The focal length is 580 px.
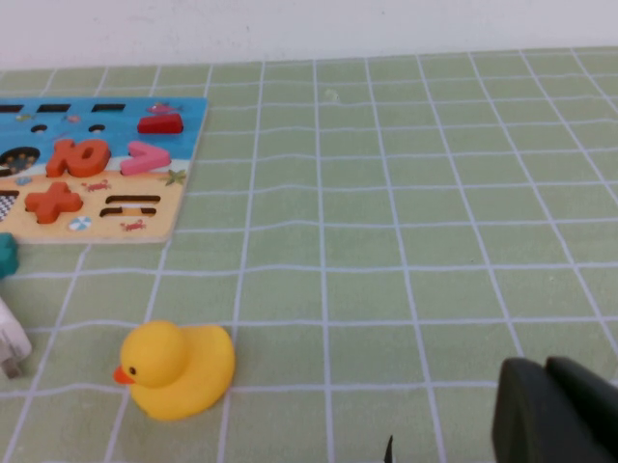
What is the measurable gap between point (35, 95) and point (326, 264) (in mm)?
330

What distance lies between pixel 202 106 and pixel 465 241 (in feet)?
0.81

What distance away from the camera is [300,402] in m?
0.28

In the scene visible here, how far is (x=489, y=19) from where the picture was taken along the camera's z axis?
53.3 cm

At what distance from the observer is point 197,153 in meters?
0.44

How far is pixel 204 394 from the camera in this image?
273 millimetres

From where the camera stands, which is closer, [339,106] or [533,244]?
[533,244]

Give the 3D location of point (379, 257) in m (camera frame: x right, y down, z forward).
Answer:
(0.047, 0.011, 0.348)

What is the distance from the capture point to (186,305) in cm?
32.5

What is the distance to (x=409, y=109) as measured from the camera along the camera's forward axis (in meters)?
0.47

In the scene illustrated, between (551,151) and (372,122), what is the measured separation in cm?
13.3

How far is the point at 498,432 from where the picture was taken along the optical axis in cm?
11.3

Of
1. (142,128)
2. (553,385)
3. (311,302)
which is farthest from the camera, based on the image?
(142,128)

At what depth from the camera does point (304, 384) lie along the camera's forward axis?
0.28m

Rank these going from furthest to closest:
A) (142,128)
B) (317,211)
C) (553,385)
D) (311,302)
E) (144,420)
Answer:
(142,128), (317,211), (311,302), (144,420), (553,385)

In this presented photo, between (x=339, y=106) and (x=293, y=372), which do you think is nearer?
(x=293, y=372)

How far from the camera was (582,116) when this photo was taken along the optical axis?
45.9cm

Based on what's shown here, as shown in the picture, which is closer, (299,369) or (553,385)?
(553,385)

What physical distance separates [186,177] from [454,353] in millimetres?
219

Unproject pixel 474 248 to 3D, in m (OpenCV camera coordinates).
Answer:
(0.104, 0.006, 0.352)

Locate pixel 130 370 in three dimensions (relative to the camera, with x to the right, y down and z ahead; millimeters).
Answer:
(-76, 59, 262)

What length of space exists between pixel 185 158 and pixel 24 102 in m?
0.17

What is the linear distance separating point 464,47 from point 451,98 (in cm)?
9.6
